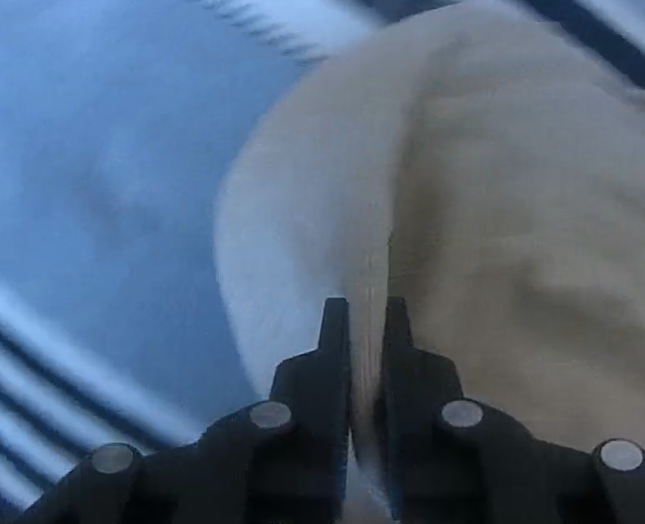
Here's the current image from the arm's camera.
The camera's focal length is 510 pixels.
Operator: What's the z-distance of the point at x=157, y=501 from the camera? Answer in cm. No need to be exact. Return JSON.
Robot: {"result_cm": 7}
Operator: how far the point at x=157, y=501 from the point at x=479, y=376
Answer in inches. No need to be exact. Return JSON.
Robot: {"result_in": 9}
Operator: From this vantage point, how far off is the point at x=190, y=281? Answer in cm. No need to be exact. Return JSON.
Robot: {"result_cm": 26}
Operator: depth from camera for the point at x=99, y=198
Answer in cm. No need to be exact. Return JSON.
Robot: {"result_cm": 26}
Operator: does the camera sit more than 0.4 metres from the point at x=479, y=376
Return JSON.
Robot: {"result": false}
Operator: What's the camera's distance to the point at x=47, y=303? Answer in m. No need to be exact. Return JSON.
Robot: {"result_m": 0.23}
